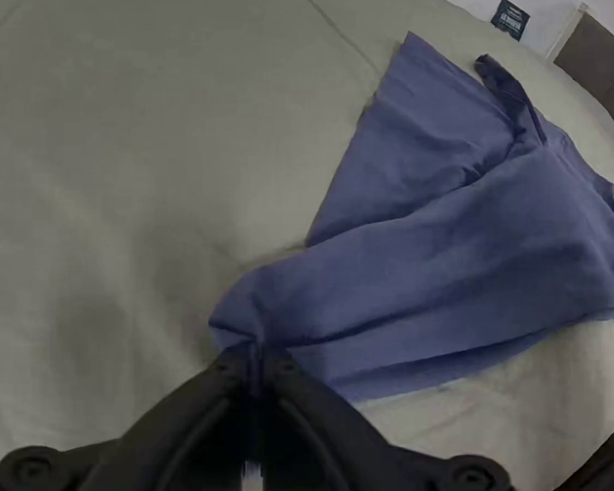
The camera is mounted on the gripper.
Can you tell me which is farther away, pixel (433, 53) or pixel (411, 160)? Pixel (433, 53) sits farther back.
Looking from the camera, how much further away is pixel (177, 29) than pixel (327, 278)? Pixel (177, 29) is farther by 7.4 cm.
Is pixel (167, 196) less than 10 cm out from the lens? No
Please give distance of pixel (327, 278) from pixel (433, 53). My estimate is 34.2 cm.
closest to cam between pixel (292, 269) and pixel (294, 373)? Pixel (294, 373) sits closer.
